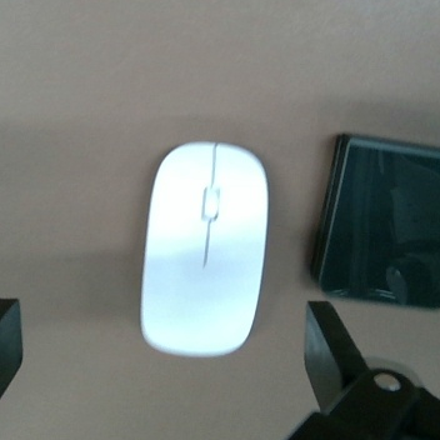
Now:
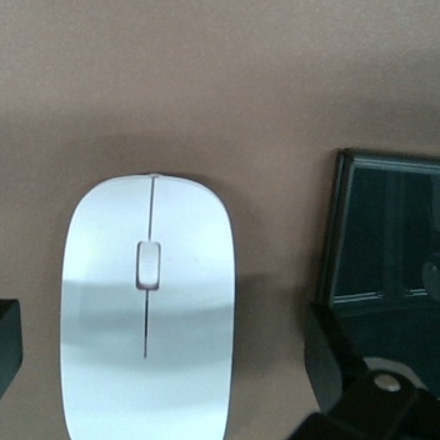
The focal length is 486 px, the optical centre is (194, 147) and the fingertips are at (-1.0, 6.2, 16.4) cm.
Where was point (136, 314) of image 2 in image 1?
[200, 239]
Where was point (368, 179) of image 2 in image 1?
[357, 154]
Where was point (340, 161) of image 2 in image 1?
[339, 142]
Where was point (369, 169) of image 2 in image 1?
[359, 147]
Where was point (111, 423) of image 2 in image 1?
[176, 319]
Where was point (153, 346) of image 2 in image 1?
[210, 260]
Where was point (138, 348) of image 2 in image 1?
[199, 261]
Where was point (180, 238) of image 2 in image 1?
[233, 186]
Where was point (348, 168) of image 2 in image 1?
[345, 146]
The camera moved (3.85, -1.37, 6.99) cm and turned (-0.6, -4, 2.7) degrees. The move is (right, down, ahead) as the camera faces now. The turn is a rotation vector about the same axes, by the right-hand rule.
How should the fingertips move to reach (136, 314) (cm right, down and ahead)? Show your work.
Same point in image 1: (200, 239)
Lens distortion: small
With the camera's turn undone = (200, 239) rotated by (0.6, 4, -2.7) degrees = (238, 233)
Shift in x = 238 − 136 = 102 px
Pixels from centre = 238 − 194 = 44 px
Depth = (focal length × move right − pixels from centre × move ahead) / shift = (486 × 3.85 − 44 × 6.99) / 102 = (1871.1 − 307.56) / 102 = 1563.54 / 102 = 15.3 cm
Right of the camera = (x − centre x) × depth / focal length = (136 − 194) × 15.3 / 486 = -1.8 cm
Down from the camera = (y − centre y) × depth / focal length = (314 − 147) × 15.3 / 486 = 5.3 cm
From the fingertips = (right, down, depth) − fingertips = (-1.8, 5.3, 15.3) − (-1.0, 6.2, 16.4) = (-0.8, -0.9, -1.1) cm
Between the fingers? maybe
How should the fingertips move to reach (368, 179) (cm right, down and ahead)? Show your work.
Same point in image 1: (357, 154)
Lens distortion: small
With the camera's turn undone = (357, 154) rotated by (0.6, 4, -2.7) degrees = (396, 140)
Shift in y = 140 − 179 = -39 px
Pixels from centre = 140 − 147 = -7 px
Depth = (focal length × move down − pixels from centre × move ahead) / shift = (486 × (-1.37) − (-7) × 6.99) / (-39) = (-665.82 − (-48.93)) / (-39) = -616.89 / (-39) = 15.8 cm
Right of the camera = (x − centre x) × depth / focal length = (368 − 194) × 15.8 / 486 = 5.7 cm
Down from the camera = (y − centre y) × depth / focal length = (179 − 147) × 15.8 / 486 = 1.0 cm
From the fingertips = (right, down, depth) − fingertips = (5.7, 1.0, 15.8) − (-1.0, 6.2, 16.4) = (6.7, -5.2, -0.6) cm
Between the fingers? no
